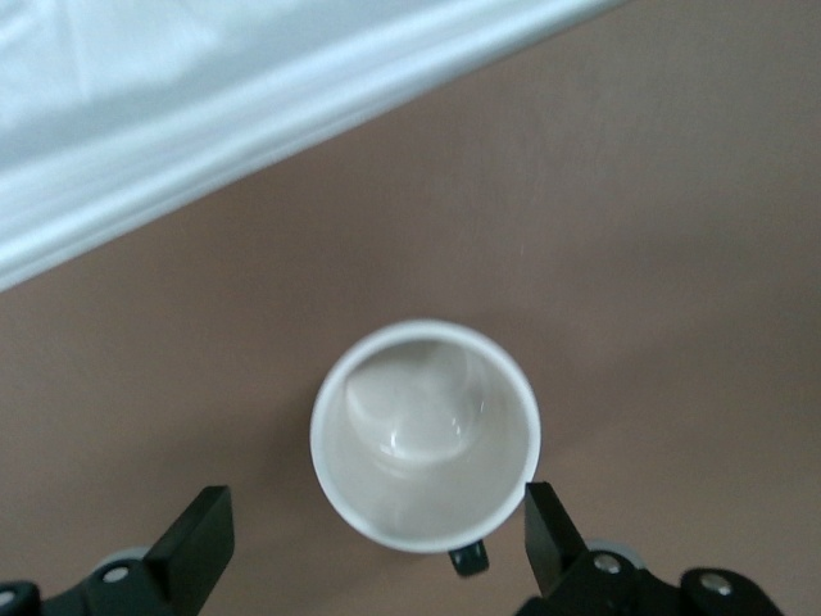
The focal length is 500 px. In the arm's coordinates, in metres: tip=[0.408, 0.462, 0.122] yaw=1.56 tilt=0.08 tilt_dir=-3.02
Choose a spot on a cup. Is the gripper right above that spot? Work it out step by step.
Cup: pixel (426, 435)
Going straight down, the gripper lands at: (394, 406)
Offset right in the image: about 0.018 m
Offset up in the image: about -0.017 m
Image right, in the arm's axes = (cos(yaw), sin(yaw)) = (cos(1.56), sin(1.56)) = (0.011, 1.000)
Image up, in the arm's axes = (-sin(yaw), cos(yaw)) = (-1.000, 0.011)
Move = offset right * image right + offset up * image up = 0.018 * (0.011, 1.000) + (-0.017) * (-1.000, 0.011) = (0.017, 0.018) m
Goal = tip + move = (0.408, 0.462) + (0.017, 0.018) = (0.425, 0.480) m
Length of the move = sqrt(0.017^2 + 0.018^2) = 0.025 m
Lined up (within 0.02 m)? 0.025 >= 0.02, so no
